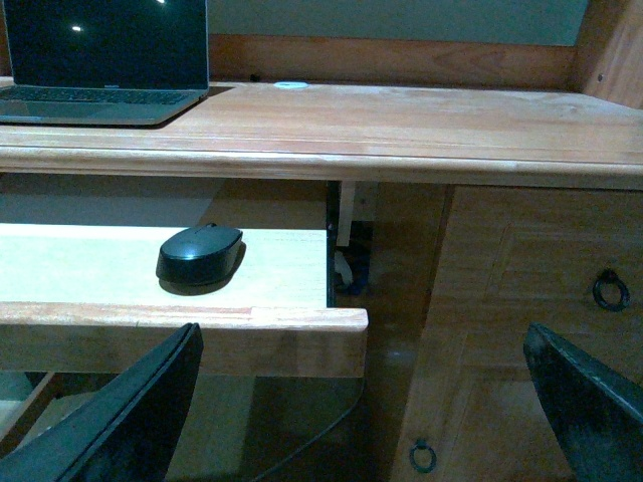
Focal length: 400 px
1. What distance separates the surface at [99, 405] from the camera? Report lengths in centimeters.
7.1
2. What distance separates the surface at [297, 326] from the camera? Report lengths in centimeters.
24.6
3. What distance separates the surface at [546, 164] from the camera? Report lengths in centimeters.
37.1
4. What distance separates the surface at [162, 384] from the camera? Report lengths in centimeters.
8.0
